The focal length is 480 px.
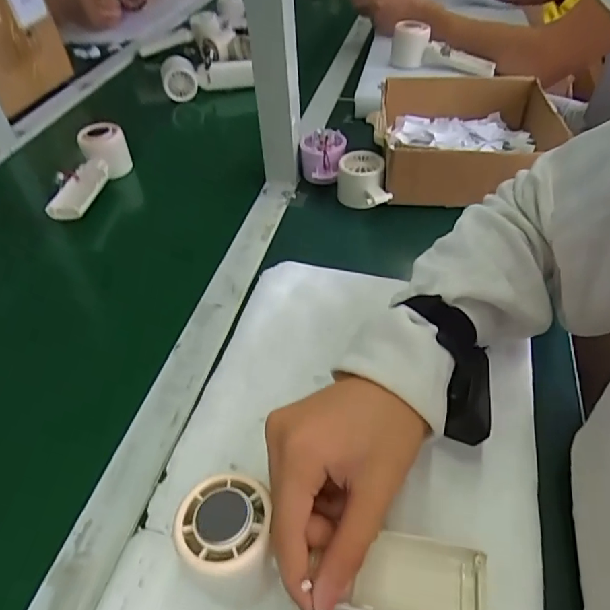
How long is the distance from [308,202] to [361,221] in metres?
0.07

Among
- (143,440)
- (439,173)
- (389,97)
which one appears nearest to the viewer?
(143,440)

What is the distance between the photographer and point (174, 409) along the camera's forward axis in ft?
1.26

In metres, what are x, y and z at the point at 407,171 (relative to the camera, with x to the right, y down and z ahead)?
(0.112, -0.146, 0.525)

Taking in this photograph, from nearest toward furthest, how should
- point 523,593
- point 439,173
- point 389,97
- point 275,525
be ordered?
point 275,525 < point 523,593 < point 439,173 < point 389,97

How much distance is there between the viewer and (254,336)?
42.1 centimetres

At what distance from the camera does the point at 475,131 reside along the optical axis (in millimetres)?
609

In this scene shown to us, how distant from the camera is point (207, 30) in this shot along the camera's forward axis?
2.949 ft

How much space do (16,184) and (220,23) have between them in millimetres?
480

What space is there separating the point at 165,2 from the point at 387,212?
94.9cm

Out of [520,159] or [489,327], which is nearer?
[489,327]

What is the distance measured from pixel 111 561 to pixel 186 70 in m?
0.70

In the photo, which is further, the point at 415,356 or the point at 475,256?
the point at 475,256

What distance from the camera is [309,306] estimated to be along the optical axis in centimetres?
43.7

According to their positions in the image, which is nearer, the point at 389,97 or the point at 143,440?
the point at 143,440

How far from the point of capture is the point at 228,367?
39.9 centimetres

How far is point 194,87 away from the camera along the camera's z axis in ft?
2.53

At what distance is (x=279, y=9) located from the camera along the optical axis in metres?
0.46

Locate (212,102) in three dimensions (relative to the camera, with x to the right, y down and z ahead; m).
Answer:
(-0.156, -0.341, 0.809)

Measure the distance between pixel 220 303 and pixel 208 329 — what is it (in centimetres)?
3.4

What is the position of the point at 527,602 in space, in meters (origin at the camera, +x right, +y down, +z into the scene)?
(0.129, 0.172, 0.278)

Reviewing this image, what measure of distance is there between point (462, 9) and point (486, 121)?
50.8 centimetres

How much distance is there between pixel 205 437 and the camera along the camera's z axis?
358 millimetres
